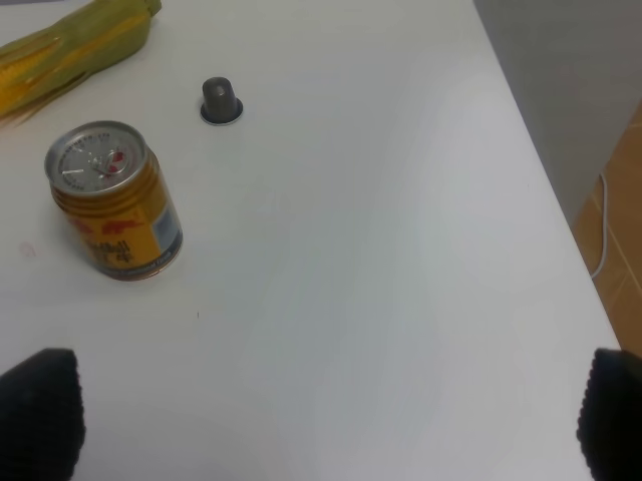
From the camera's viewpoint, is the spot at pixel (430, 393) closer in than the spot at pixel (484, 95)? yes
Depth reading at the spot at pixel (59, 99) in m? 0.534
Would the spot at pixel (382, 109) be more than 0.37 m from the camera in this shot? yes
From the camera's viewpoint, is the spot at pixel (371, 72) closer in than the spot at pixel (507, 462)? no
